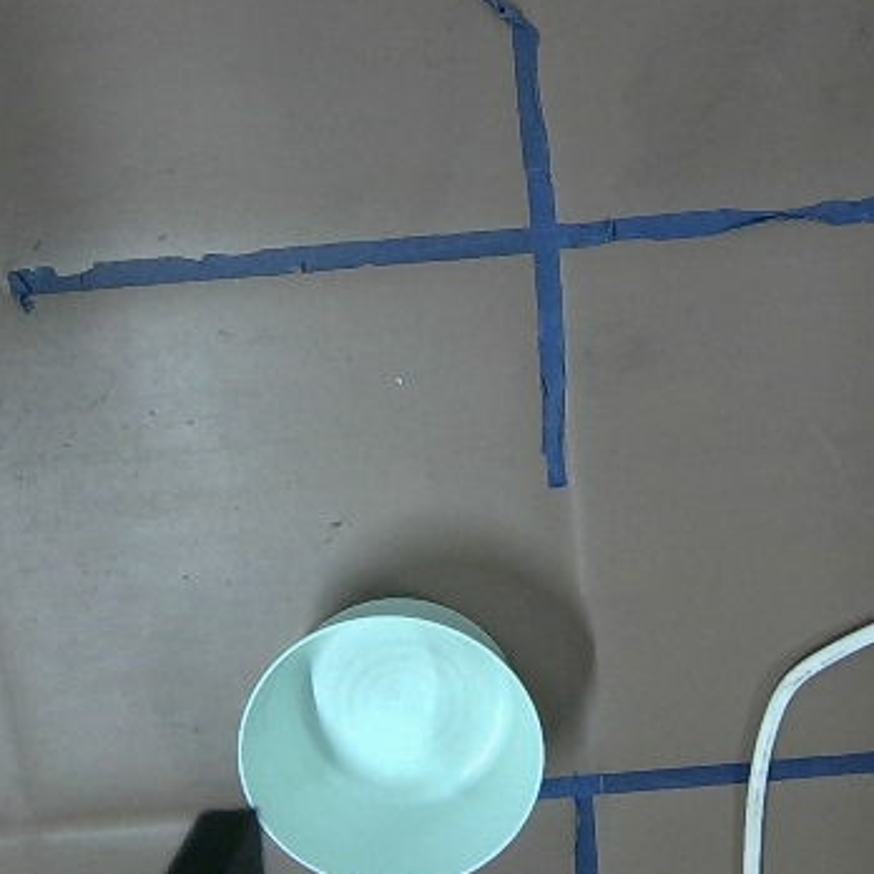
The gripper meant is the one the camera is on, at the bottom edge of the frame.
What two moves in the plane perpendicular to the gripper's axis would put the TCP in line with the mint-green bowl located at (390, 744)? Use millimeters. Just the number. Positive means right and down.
[-71, 116]
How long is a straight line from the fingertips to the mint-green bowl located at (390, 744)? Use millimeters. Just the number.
355
